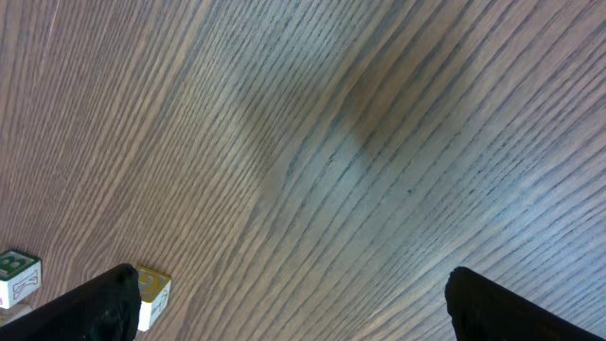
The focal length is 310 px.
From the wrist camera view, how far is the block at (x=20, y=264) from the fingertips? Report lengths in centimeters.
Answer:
29 centimeters, roughly.
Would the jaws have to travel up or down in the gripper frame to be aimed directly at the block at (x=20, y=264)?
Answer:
Go down.
